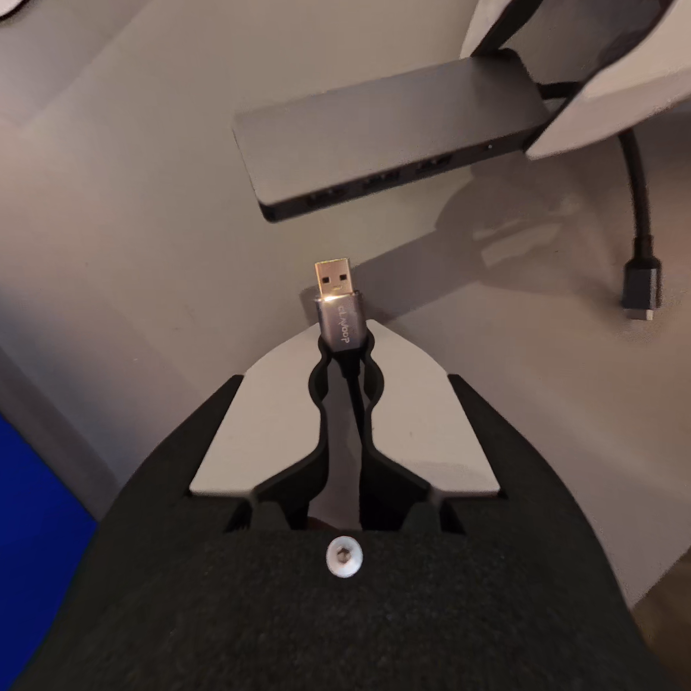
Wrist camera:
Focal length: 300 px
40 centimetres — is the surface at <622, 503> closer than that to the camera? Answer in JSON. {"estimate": true}
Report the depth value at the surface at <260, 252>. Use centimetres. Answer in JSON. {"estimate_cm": 18}
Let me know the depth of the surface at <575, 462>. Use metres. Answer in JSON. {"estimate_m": 0.16}
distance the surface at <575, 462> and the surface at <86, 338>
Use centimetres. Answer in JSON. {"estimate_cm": 29}
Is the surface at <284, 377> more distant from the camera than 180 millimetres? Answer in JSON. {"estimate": false}
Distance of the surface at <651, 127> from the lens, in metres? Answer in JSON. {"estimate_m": 0.17}
